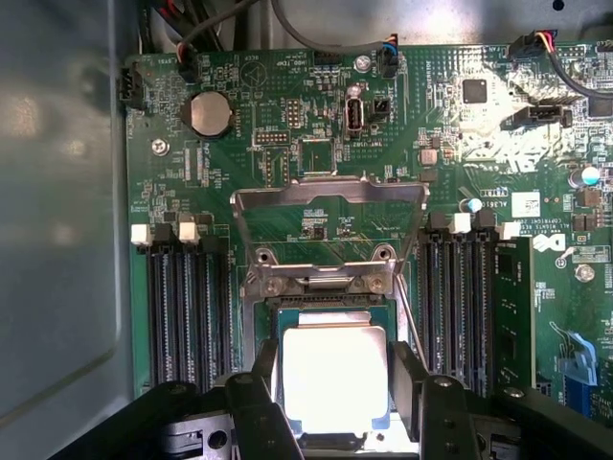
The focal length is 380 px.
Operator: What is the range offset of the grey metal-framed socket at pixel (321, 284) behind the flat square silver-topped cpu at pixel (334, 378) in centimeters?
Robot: 3.5
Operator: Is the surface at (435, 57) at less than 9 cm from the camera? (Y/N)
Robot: N
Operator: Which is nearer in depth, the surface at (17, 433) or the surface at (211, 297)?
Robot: surface at (17, 433)
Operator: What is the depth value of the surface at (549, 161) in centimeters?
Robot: 17.4
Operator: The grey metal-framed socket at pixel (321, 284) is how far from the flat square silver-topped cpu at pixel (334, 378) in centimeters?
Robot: 4.5
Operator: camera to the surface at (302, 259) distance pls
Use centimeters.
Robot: 17.5
